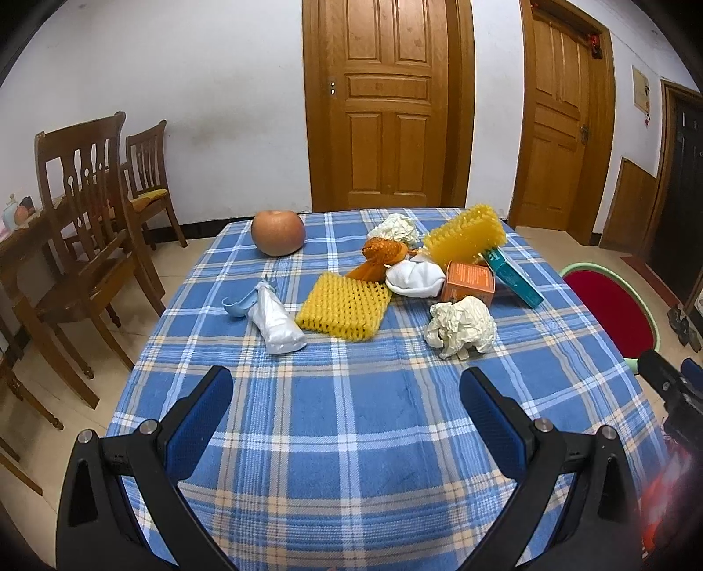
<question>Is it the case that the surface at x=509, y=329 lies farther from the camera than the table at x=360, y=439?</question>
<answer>yes</answer>
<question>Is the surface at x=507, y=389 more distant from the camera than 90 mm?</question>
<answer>yes</answer>
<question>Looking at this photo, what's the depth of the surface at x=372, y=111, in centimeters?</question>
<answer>144.6</answer>
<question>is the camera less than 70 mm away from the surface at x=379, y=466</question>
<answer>no</answer>
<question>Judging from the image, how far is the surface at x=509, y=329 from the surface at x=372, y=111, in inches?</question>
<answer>66.5</answer>
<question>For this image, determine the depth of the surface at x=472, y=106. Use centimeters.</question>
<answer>118.0</answer>
